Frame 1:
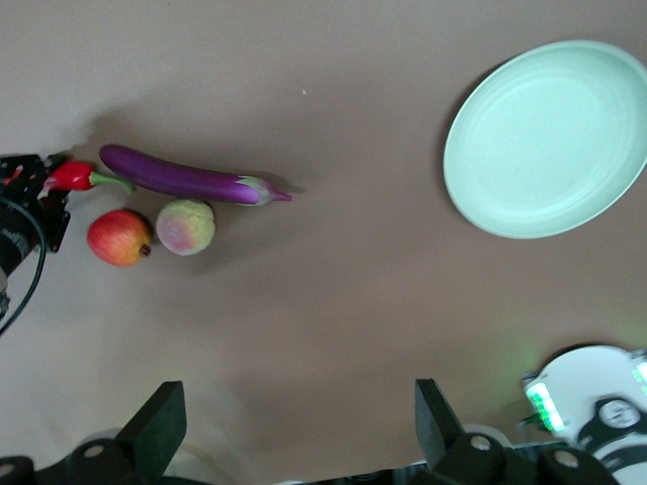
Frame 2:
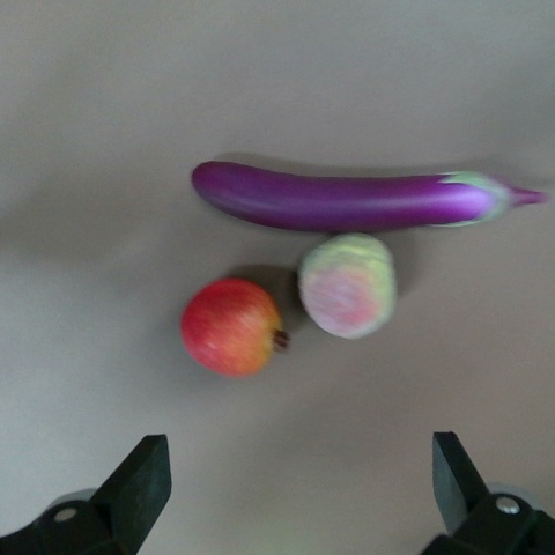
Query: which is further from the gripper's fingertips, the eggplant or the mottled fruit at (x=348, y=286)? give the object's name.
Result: the eggplant
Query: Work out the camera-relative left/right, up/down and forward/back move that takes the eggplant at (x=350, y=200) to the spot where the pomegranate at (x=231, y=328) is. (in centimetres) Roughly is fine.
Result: 9 centimeters to the left / 9 centimeters down / 2 centimeters forward
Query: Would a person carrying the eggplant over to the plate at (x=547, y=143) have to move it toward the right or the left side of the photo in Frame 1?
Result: right
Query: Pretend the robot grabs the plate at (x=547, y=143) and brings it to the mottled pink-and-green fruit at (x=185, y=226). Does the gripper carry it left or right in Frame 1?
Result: left
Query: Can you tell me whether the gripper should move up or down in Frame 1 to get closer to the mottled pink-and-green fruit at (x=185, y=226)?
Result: up
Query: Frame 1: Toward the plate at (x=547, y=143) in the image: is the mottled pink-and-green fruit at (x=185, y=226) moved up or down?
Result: up
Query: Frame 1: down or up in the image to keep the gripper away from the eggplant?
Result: down
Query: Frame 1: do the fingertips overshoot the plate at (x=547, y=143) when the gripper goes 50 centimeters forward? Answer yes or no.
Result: yes
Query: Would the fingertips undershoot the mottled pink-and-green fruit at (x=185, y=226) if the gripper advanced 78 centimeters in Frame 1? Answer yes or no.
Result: no
